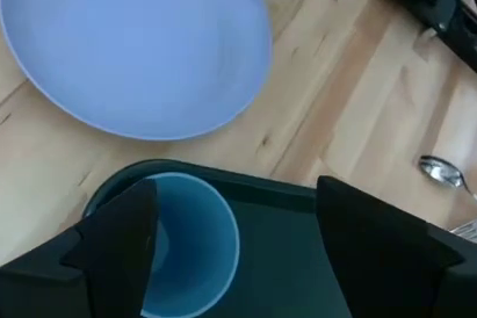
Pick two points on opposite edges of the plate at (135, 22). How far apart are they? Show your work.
Actual size ~ 25.2 cm
Opposite edges: (2, 28), (269, 28)
Apparent size = 269 - 2 = 267 px
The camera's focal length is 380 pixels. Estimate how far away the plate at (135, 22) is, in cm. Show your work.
Depth = focal length * actual size / apparent size = 380 * 25.2 / 267 = 35.9 cm
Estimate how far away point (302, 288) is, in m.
0.352
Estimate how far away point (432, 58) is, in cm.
52.8
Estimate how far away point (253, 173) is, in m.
0.375
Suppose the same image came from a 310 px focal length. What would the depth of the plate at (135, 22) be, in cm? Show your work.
Depth = focal length * actual size / apparent size = 310 * 25.2 / 267 = 29.3 cm
